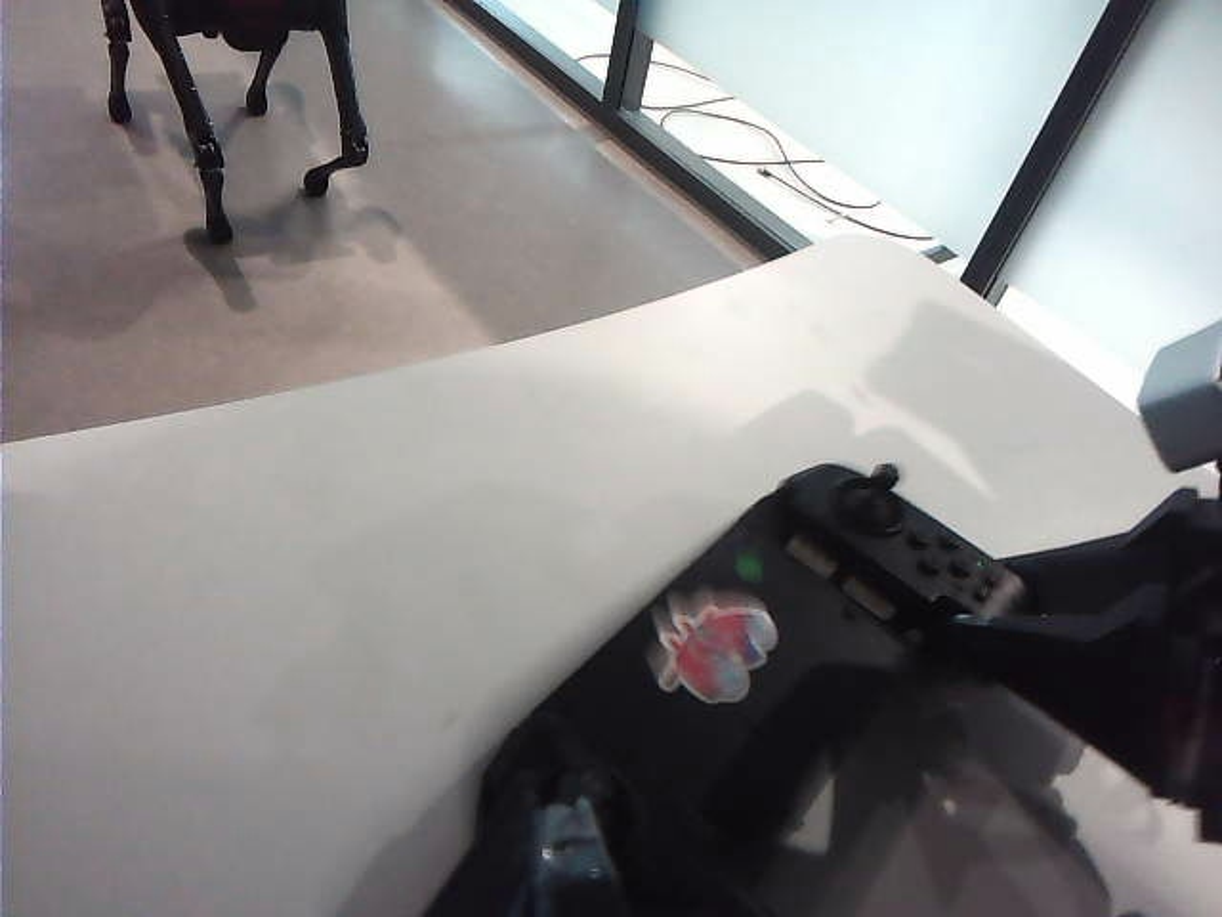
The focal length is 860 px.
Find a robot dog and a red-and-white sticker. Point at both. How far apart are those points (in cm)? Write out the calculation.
Robot dog: at (254, 35), depth ≈ 140.1 cm
Red-and-white sticker: at (711, 642), depth ≈ 31.3 cm
Gap across the image ≈ 97.9 cm
Depth gap = 140.1 - 31.3 = 108.8 cm
Straight-line distance = sqrt(gap across the image^2 + depth gap^2) = sqrt(97.9^2 + 108.8^2) = 146.4 cm
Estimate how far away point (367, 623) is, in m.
0.307
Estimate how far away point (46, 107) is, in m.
1.797
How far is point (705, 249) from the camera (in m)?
1.933
